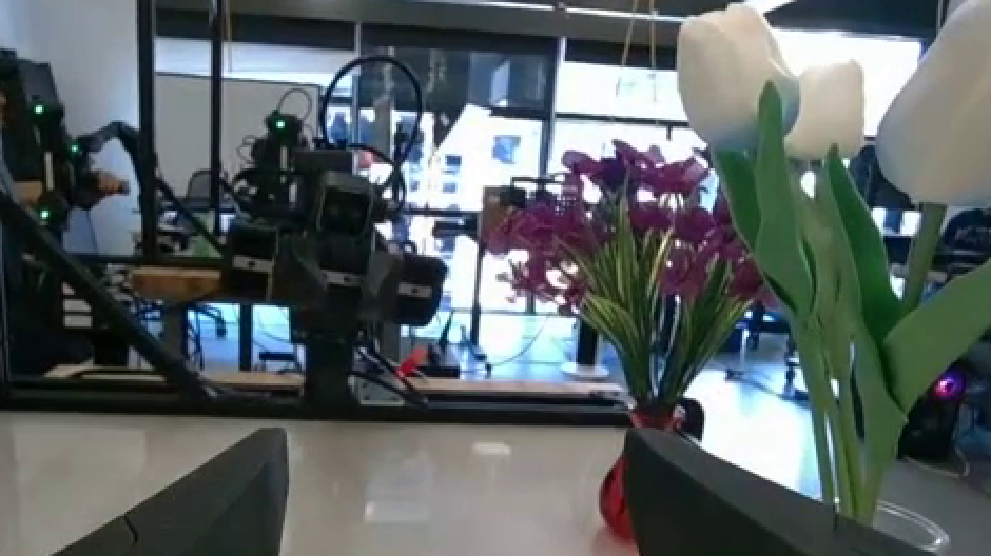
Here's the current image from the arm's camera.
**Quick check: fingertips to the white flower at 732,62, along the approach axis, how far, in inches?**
around 5.4 in

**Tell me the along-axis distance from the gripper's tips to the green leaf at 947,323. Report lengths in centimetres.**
around 8.3 cm

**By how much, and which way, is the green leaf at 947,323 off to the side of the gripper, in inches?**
right by 5.5 in

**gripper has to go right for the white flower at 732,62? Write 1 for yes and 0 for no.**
1

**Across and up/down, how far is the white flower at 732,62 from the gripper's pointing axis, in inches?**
right by 3.7 in / up by 2.6 in

